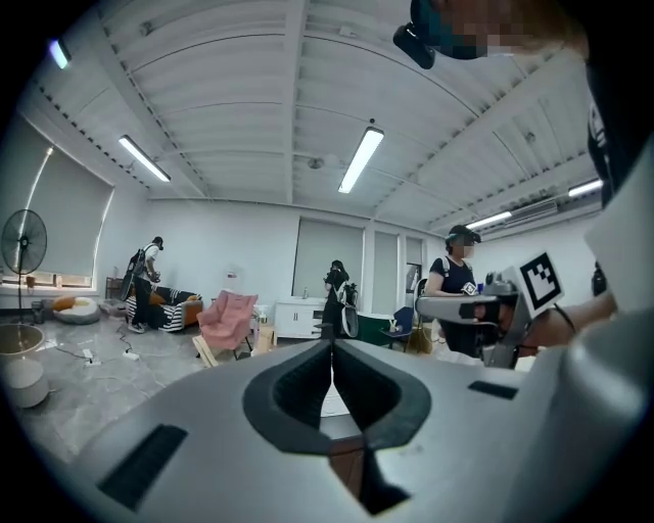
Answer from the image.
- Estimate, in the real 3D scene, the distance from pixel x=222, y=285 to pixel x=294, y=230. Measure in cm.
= 191.8
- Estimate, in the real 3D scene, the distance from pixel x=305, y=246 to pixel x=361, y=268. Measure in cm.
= 139.9
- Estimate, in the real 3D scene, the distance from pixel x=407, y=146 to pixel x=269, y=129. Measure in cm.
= 176.3
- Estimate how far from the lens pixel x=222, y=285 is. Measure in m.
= 2.752
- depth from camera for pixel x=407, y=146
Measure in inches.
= 63.1
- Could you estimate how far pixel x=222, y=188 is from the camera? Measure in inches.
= 108.4
